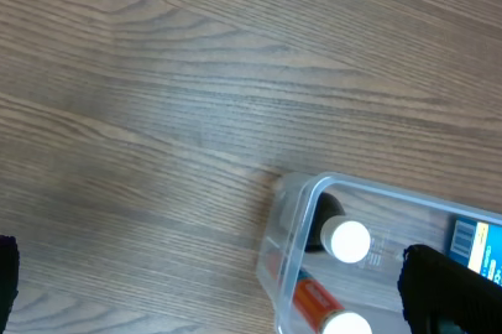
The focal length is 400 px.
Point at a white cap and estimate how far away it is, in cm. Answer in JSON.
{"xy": [345, 235], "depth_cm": 28.1}
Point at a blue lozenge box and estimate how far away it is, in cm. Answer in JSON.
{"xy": [498, 251], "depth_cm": 39.2}
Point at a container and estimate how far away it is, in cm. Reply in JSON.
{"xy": [406, 217], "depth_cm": 41.8}
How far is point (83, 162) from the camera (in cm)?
36.2
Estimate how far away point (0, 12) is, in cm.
35.2
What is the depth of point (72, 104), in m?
0.36
